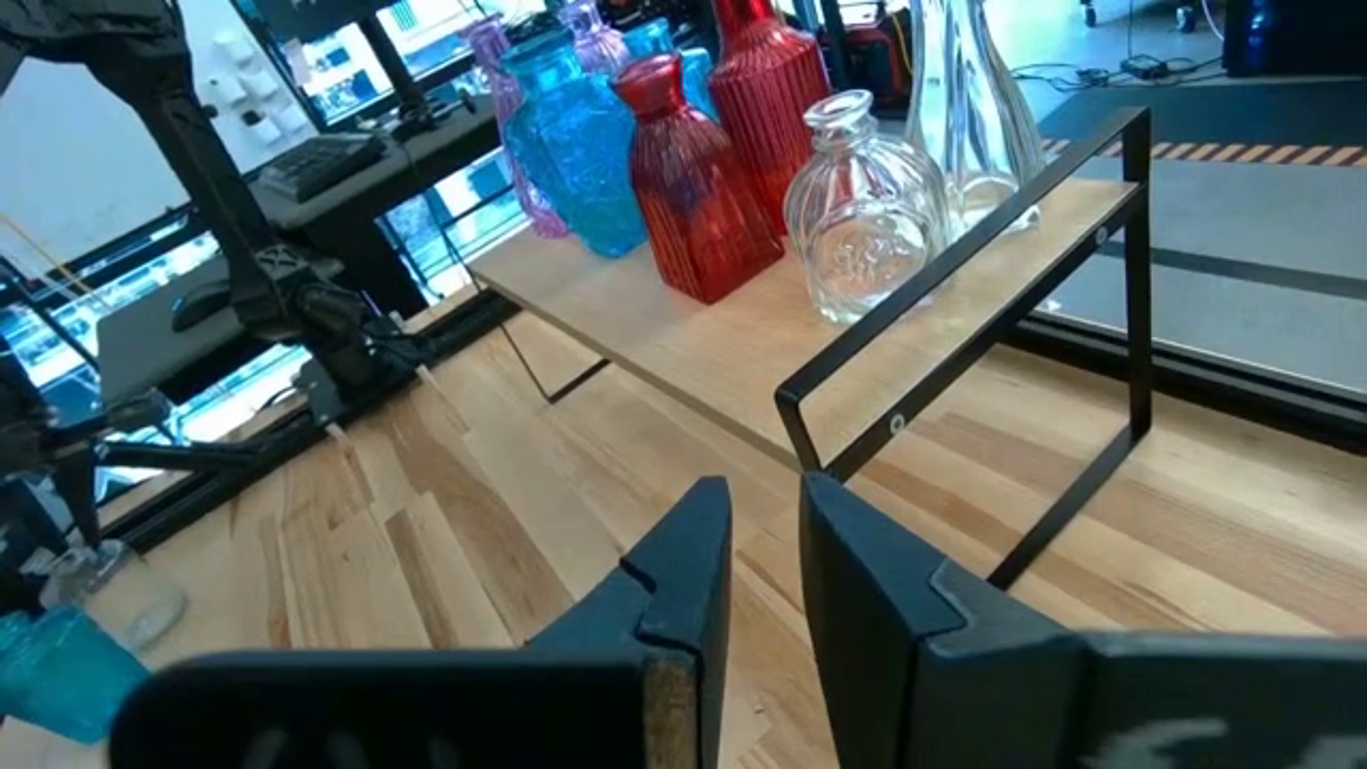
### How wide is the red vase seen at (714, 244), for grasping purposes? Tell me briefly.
I'd estimate 5.3 centimeters.

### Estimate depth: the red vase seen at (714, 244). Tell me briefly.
About 33.9 centimeters.

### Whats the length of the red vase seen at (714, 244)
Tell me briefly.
I'd say 11.3 centimeters.

